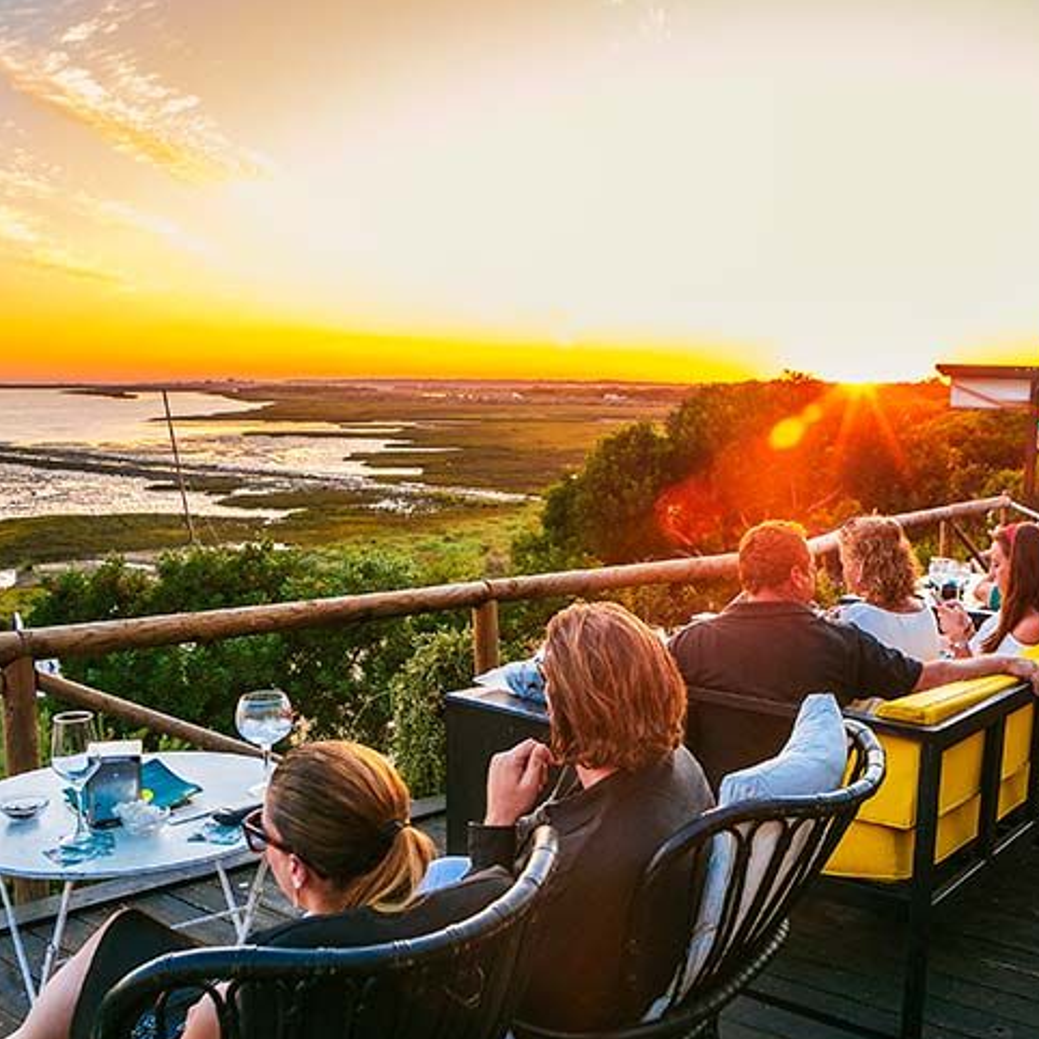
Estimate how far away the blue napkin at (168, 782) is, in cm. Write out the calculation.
Endpoints: (141, 766), (191, 800)
Actual size ≈ 13.1 cm
Size in pixels = √((191 − 141)² + (800 − 766)²) = 60 px
Focal length ≈ 1140 px
Depth = focal length × actual size ÷ size in pixels = 1140 × 13.1 ÷ 60 = 248.9 cm
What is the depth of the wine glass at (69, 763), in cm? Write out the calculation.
Endpoints: (83, 710), (78, 833)
Actual size ≈ 24.7 cm
Size in pixels = √((83 − 78)² + (833 − 710)²) = 123 px
Depth = focal length × actual size ÷ size in pixels = 1140 × 24.7 ÷ 123 = 228.9 cm
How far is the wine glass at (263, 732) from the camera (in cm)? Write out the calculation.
Endpoints: (241, 695), (264, 793)
Actual size ≈ 22.1 cm
Size in pixels = √((264 − 241)² + (793 − 695)²) = 101 px
Depth = focal length × actual size ÷ size in pixels = 1140 × 22.1 ÷ 101 = 249.4 cm
